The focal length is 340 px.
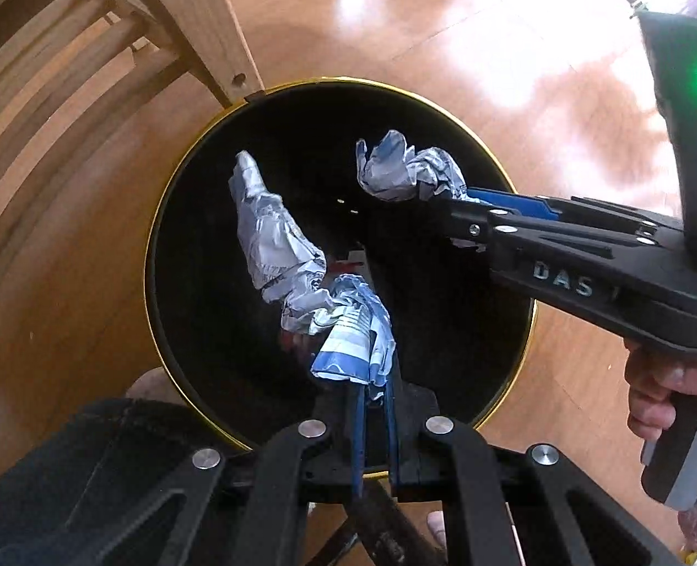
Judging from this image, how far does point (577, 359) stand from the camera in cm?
49.1

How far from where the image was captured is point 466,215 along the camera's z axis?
12.0 centimetres

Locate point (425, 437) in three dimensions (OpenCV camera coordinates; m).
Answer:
(0.017, 0.036, 0.071)

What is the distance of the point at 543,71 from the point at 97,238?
3.101ft

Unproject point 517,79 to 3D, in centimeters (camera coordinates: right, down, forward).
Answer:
(35.4, -43.5, 56.2)

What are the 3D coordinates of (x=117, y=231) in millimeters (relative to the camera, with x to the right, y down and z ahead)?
(-317, -68, 381)

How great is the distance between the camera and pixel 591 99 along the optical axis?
2.059 ft

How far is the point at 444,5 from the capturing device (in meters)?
0.57

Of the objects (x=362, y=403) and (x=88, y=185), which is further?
(x=88, y=185)

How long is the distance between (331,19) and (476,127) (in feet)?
1.13

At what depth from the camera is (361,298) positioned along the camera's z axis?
12.7 centimetres

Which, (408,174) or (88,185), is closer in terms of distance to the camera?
(408,174)

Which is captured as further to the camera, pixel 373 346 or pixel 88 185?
pixel 88 185

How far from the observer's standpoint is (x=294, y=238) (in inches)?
5.07

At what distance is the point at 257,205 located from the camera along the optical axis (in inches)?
5.21

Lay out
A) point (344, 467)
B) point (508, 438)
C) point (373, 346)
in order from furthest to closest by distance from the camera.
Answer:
1. point (508, 438)
2. point (373, 346)
3. point (344, 467)

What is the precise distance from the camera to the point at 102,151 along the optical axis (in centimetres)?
38.3

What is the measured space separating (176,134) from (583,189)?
0.74 metres

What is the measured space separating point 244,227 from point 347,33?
56.7 centimetres

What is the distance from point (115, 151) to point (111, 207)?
89mm

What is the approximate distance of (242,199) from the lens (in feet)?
0.45

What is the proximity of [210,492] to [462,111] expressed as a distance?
2.010 feet

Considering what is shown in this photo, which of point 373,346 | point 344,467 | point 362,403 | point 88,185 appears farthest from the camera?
point 88,185
